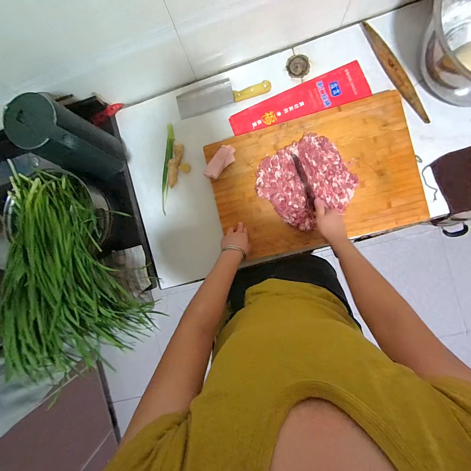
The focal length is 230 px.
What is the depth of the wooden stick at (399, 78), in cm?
63.5
